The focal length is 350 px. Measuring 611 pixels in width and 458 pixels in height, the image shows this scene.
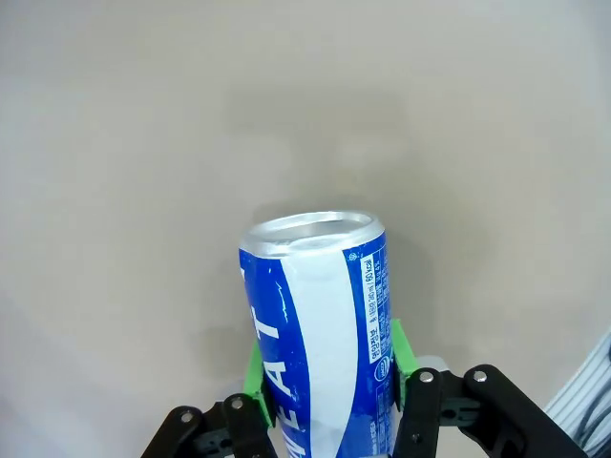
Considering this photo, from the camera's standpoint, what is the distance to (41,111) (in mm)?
133

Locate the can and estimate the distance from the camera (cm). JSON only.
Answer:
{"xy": [319, 315], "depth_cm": 10.0}

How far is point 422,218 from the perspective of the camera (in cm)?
15.5

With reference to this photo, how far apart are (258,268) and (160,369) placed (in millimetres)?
111

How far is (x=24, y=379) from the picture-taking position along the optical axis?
6.52 inches

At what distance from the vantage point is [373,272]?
10.3 cm

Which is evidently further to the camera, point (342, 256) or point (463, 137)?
point (463, 137)

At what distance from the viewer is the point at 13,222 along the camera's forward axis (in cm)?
14.4

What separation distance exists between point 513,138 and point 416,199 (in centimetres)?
6.3

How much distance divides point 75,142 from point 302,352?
0.143 m

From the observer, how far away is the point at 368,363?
106 millimetres

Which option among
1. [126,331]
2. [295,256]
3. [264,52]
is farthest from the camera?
[126,331]

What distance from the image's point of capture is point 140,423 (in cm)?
17.3

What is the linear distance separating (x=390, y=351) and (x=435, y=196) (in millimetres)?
77

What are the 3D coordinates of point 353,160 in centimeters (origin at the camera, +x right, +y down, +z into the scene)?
(2.0, -3.2, 14.8)

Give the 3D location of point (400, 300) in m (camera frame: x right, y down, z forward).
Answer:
(0.046, 0.032, 0.162)

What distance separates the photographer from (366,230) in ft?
0.342
